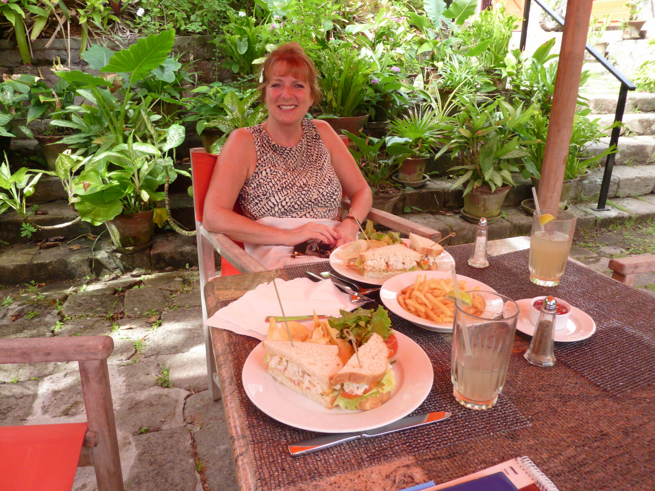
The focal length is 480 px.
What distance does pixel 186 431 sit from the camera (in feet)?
6.23

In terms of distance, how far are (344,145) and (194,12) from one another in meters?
3.19

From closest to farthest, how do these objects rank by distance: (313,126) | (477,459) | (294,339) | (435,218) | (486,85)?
(477,459)
(294,339)
(313,126)
(435,218)
(486,85)

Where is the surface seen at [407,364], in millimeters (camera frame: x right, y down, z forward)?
(141, 210, 842)

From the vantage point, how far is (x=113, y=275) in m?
3.25

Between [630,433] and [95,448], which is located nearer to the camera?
[630,433]

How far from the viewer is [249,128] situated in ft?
6.84

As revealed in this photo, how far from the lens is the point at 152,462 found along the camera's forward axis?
1.74 meters

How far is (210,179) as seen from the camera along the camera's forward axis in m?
2.00

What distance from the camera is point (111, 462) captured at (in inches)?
43.4

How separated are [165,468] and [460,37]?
4.78m

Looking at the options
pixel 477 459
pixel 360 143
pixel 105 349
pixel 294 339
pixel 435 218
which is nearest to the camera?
pixel 477 459

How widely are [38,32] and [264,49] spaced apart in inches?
71.1

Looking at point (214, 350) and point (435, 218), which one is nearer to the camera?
point (214, 350)

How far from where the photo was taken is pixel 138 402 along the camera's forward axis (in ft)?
6.78

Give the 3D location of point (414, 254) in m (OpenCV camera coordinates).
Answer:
(0.23, 0.02, 1.29)

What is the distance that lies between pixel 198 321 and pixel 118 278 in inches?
33.4

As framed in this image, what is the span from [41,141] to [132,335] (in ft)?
6.26

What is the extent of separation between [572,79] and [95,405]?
78.9 inches

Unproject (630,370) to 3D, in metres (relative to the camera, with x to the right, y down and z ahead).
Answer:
(0.56, 0.23, 0.88)

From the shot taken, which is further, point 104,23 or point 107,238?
point 104,23

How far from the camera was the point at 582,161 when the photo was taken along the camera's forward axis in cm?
395

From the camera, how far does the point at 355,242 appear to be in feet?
4.42
